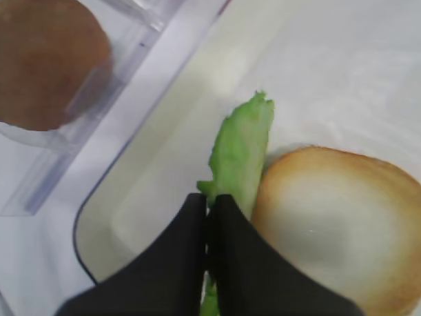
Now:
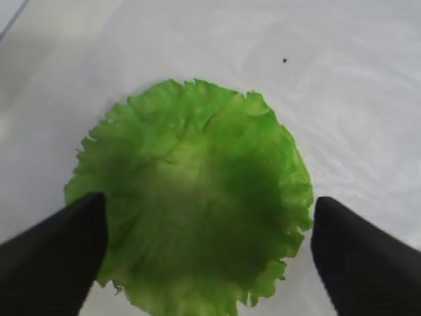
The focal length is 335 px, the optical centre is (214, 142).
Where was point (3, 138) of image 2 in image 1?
[158, 171]
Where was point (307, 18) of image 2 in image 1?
out of view
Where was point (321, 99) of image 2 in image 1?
out of view
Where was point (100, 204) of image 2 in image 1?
on the gripper
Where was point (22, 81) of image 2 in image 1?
[175, 123]
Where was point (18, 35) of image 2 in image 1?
[177, 87]
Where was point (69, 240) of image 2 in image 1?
on the gripper
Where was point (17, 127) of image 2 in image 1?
[170, 162]
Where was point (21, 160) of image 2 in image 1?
[173, 190]
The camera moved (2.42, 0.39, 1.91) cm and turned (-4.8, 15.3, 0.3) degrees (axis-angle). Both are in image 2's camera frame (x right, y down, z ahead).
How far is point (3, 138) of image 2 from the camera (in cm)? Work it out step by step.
Match in image 1: (158, 171)
Lens distortion: small
Without the rotation = (158, 171) rotated by (4.8, -15.3, -0.3) degrees = (60, 145)
Shift in x = 60 - 3 = 57 px
Pixels from centre = 60 - 214 = -154 px
Depth = (focal length * move right - pixels from centre * move ahead) / shift = (335 * 2.42 - (-154) * 1.91) / 57 = (810.7 - (-294.14)) / 57 = 1104.84 / 57 = 19.4 cm
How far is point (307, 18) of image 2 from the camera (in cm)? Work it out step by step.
Match in image 1: out of view, so can't triangulate
Estimated depth: about 18.0 cm
